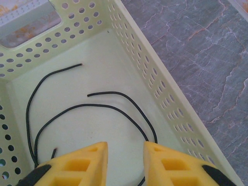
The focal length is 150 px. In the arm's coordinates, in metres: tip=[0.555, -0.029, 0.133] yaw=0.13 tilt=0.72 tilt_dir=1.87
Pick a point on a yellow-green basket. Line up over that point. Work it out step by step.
Yellow-green basket: at (155, 77)
Going straight down, the gripper lands at: (137, 139)
Gap right in the picture ≈ 0.022 m
Gap up in the picture ≈ 0.064 m
Picture right, in the arm's axes = (cos(yaw), sin(yaw)) = (cos(0.13), sin(0.13)) = (0.992, 0.130)
Picture up, in the arm's axes = (-sin(yaw), cos(yaw)) = (-0.130, 0.992)
Move = gap right × picture right + gap up × picture up = 0.022 × (0.992, 0.130) + 0.064 × (-0.130, 0.992) = (0.014, 0.066) m
Target = tip + move = (0.555, -0.029) + (0.014, 0.066) = (0.569, 0.037) m
Length of the move = √(0.014² + 0.066²) = 0.067 m
Lined up already (within 0.02 m)? 0.067 ≥ 0.02, so no
